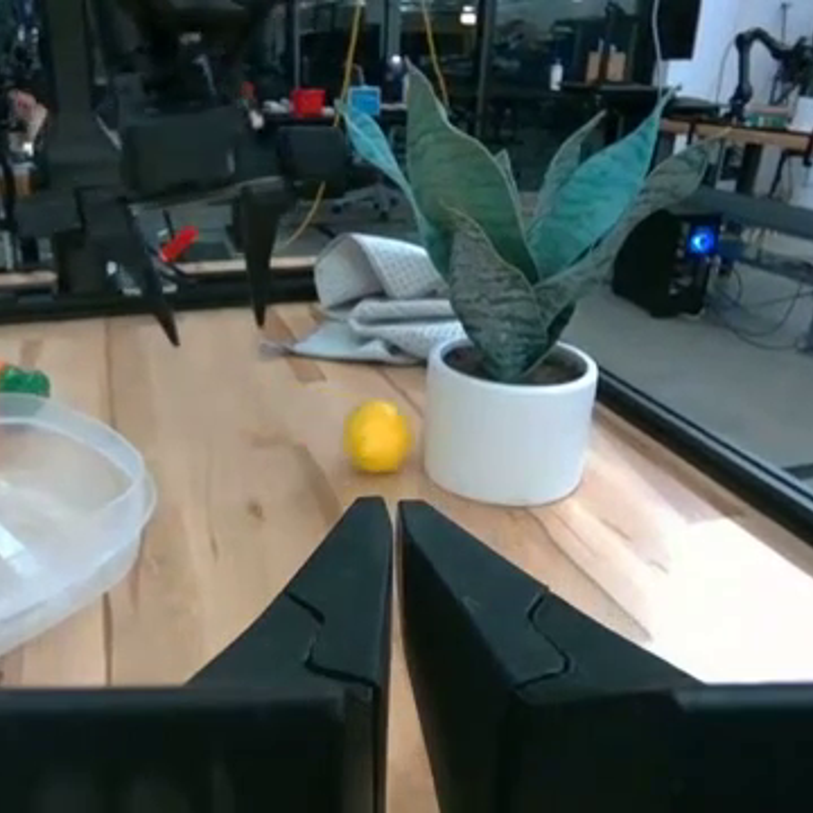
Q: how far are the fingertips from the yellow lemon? 33.1 cm
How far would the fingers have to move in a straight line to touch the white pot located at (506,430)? 31.0 cm
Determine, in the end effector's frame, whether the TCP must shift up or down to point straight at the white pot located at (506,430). down
